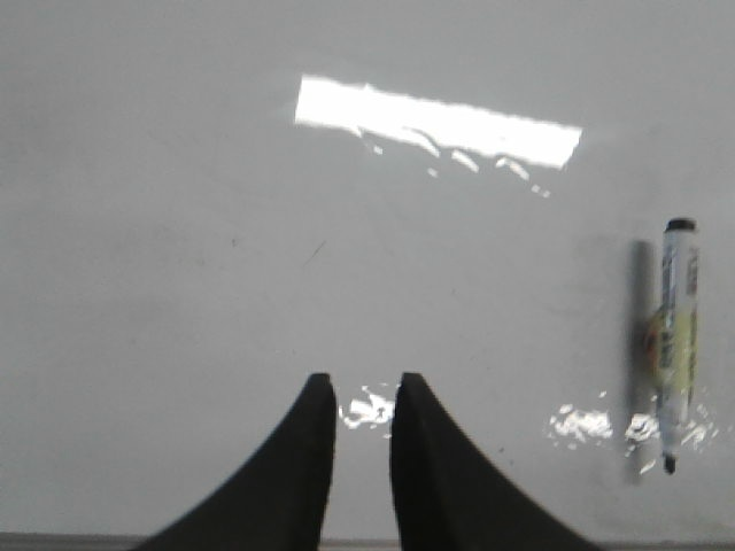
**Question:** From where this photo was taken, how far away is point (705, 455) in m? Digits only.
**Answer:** 0.308

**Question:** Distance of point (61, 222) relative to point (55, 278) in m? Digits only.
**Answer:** 0.023

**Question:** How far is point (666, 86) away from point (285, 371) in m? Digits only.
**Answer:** 0.266

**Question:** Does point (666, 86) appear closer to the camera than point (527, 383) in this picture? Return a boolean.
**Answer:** False

